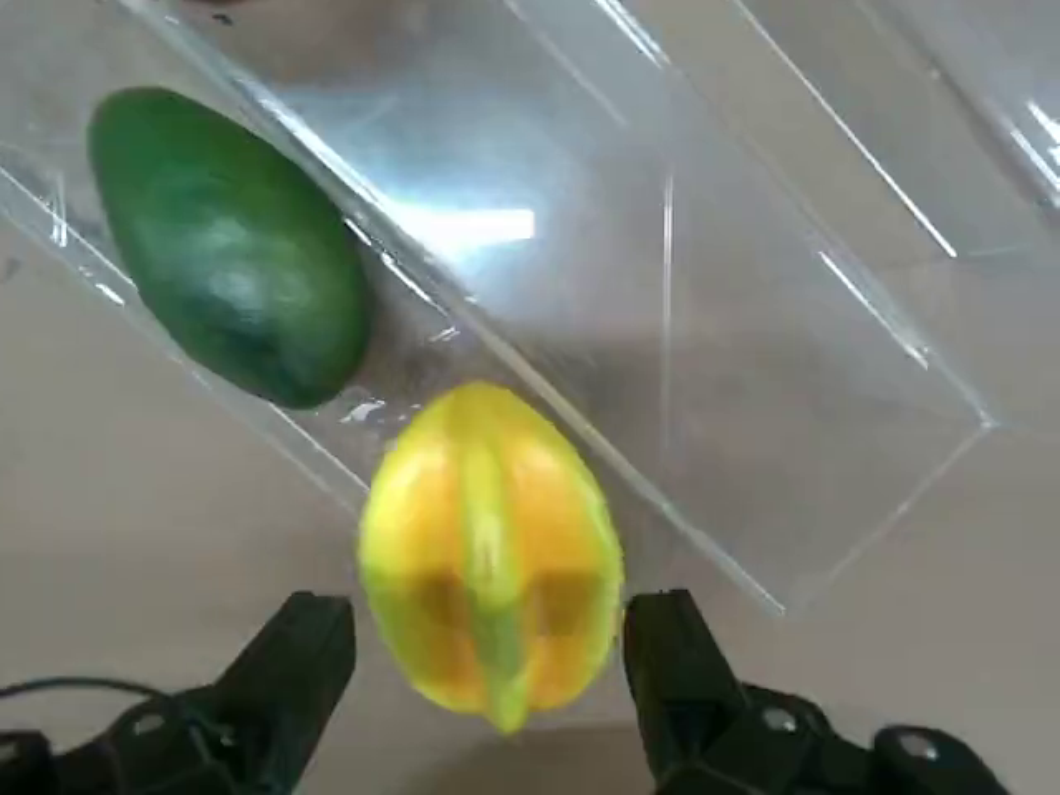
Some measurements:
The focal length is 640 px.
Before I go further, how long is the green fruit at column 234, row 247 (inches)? roughly 3.8 in
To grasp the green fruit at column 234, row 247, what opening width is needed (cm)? roughly 5.4 cm
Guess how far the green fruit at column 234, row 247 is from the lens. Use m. roughly 0.156 m
